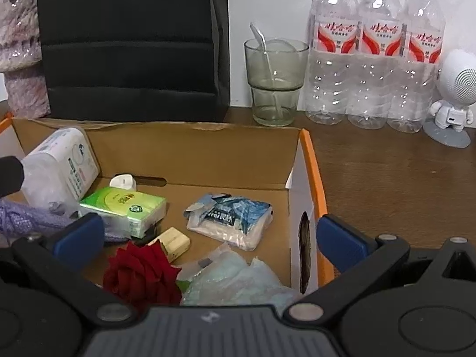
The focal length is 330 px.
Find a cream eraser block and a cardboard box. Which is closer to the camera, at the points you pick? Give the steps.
Cream eraser block: at (175, 243), depth ≈ 25.1 cm
Cardboard box: at (177, 162), depth ≈ 32.0 cm
Compare the depths: 25.1 < 32.0
Closer: cream eraser block
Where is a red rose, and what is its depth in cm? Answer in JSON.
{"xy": [140, 275], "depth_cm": 18.5}
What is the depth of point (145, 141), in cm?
31.4
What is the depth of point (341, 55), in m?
0.386
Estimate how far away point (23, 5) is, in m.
0.399
